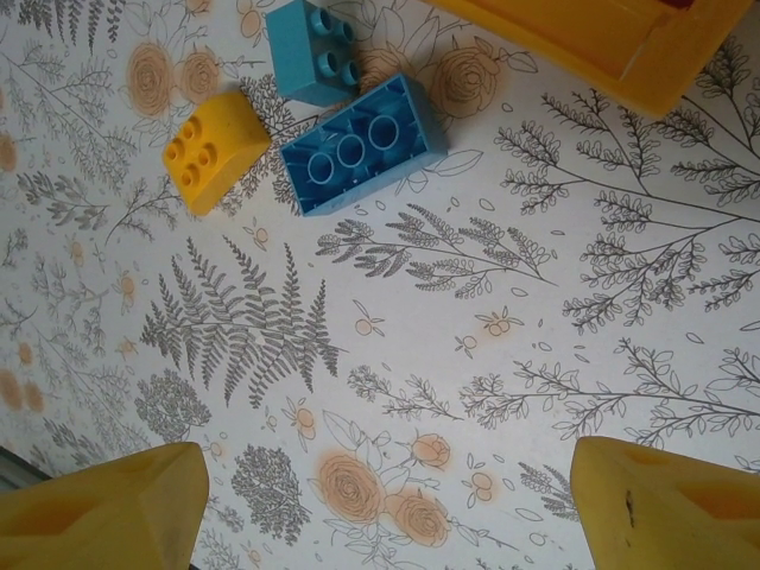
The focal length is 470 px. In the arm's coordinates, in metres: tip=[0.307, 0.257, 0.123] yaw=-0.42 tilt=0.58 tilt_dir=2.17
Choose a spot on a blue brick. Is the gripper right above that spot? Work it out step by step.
Blue brick: at (386, 135)
Going straight down, the gripper lands at: (518, 336)
Offset right in the picture ~ -0.047 m
Offset up in the picture ~ 0.080 m
Picture right, in the arm's axes = (cos(yaw), sin(yaw)) = (cos(-0.42), sin(-0.42)) = (0.913, -0.408)
Picture up, in the arm's axes = (-sin(yaw), cos(yaw)) = (0.408, 0.913)
Move = offset right * picture right + offset up * picture up = -0.047 * (0.913, -0.408) + 0.080 * (0.408, 0.913) = (-0.010, 0.092) m
Target = tip + move = (0.307, 0.257) + (-0.010, 0.092) = (0.297, 0.349) m
Length of the move = sqrt((-0.010)**2 + 0.092**2) = 0.093 m
Lined up (within 0.02 m)? 0.093 >= 0.02, so no
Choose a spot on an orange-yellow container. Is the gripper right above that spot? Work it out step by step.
Orange-yellow container: at (639, 50)
Going straight down, the gripper lands at: (518, 336)
Offset right in the picture ~ 0.039 m
Offset up in the picture ~ 0.091 m
Picture right, in the arm's axes = (cos(yaw), sin(yaw)) = (cos(-0.42), sin(-0.42)) = (0.913, -0.408)
Picture up, in the arm's axes = (-sin(yaw), cos(yaw)) = (0.408, 0.913)
Move = offset right * picture right + offset up * picture up = 0.039 * (0.913, -0.408) + 0.091 * (0.408, 0.913) = (0.073, 0.067) m
Target = tip + move = (0.307, 0.257) + (0.073, 0.067) = (0.380, 0.324) m
Length of the move = sqrt(0.073**2 + 0.067**2) = 0.099 m
Lined up (within 0.02 m)? 0.099 >= 0.02, so no
